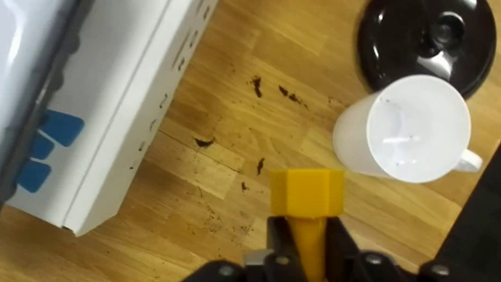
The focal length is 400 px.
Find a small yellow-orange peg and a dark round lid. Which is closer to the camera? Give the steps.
Small yellow-orange peg: at (307, 193), depth ≈ 16.1 cm
Dark round lid: at (430, 40), depth ≈ 32.6 cm
Comparison: 16.1 < 32.6
Answer: small yellow-orange peg
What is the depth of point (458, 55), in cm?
33.2
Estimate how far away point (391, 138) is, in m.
0.335
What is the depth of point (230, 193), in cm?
35.1
